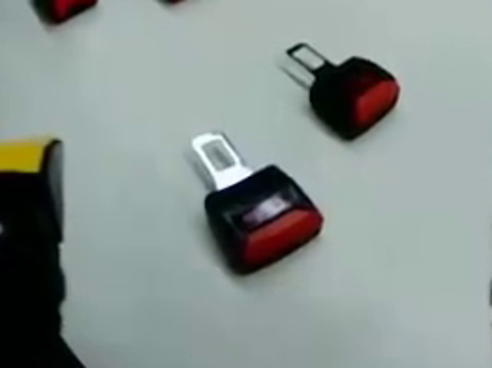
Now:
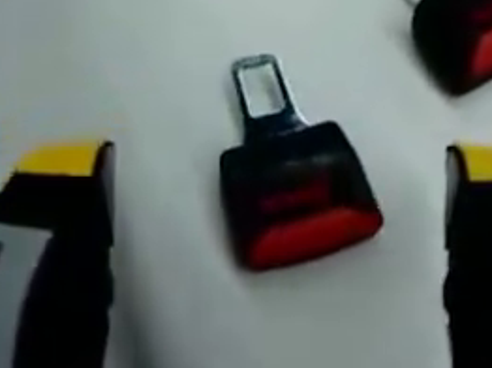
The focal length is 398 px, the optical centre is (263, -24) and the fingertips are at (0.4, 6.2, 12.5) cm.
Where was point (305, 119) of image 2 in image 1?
[253, 167]
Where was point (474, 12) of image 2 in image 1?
[351, 84]
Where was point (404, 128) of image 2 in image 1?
[318, 166]
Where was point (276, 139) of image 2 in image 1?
[239, 182]
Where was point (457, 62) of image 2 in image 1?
[345, 119]
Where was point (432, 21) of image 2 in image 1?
[323, 95]
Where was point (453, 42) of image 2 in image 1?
[340, 106]
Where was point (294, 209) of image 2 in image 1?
[264, 222]
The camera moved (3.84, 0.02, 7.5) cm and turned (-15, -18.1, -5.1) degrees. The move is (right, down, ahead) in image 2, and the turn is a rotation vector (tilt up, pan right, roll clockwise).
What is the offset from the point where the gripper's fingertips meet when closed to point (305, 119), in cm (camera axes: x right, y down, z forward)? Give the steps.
Same point in image 1: (253, 167)
Lens distortion: too large to triangulate
Depth by eye ≈ 16.2 cm
Right of the camera ≈ 1.8 cm
Down from the camera ≈ 6.1 cm
From the fingertips = (right, down, depth) − fingertips = (1.8, 6.1, 16.2) − (0.4, 6.2, 12.5) = (1.4, -0.1, 3.7) cm
Between the fingers? no
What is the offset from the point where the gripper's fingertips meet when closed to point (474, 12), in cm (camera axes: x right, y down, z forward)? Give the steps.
Same point in image 1: (351, 84)
Lens distortion: too large to triangulate
Depth by eye ≈ 15.1 cm
Right of the camera ≈ 8.9 cm
Down from the camera ≈ 1.5 cm
From the fingertips = (right, down, depth) − fingertips = (8.9, 1.5, 15.1) − (0.4, 6.2, 12.5) = (8.5, -4.7, 2.6) cm
Between the fingers? no
